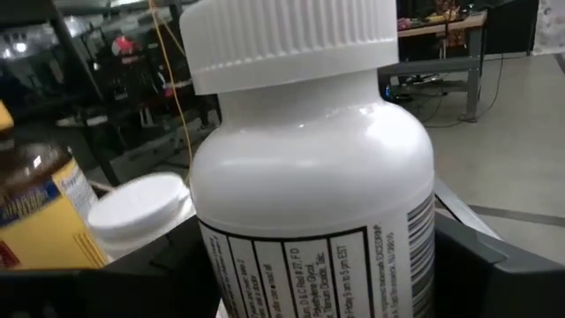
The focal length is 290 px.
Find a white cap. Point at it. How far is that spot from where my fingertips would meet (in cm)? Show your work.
Where the fingertips would meet: pixel (316, 207), depth ≈ 10.9 cm
White cap: pixel (296, 44), depth ≈ 5.3 cm
Ahead = object depth - fingertip depth = 5.3 - 10.9 = -5.6 cm
Right of the fingertips ≈ -0.9 cm
Down from the fingertips ≈ -4.0 cm
Total distance = √(ahead² + right² + down²) = √((-5.6)² + (-0.9)² + (-4.0)²) = 6.9 cm
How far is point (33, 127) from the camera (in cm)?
286.5
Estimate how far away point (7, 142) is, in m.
0.13
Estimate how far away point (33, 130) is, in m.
2.87
